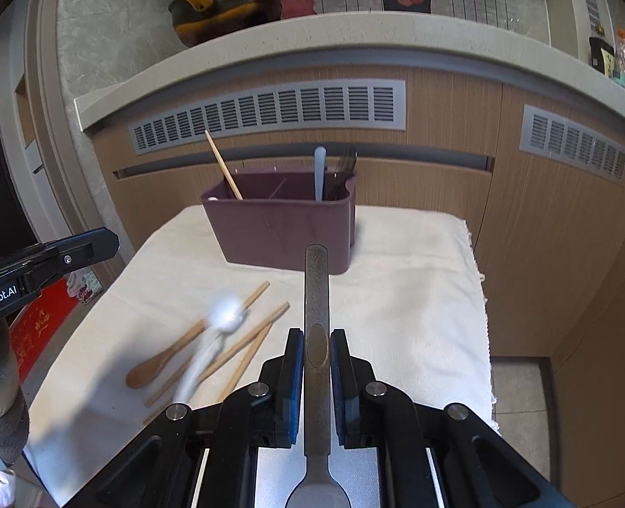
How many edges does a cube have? A cube has 12 edges.
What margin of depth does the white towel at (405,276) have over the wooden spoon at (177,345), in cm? From the viewpoint, the white towel at (405,276) is farther than the wooden spoon at (177,345) by approximately 5 cm.
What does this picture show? A robot gripper holds a metal utensil above a cloth-covered table with a purple utensil holder and several utensils, some of them wooden, in front of wood-fronted cabinets.
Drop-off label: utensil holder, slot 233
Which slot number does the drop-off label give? The label gives slot 233.
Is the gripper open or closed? The gripper is closed around the handle of a metal utensil.
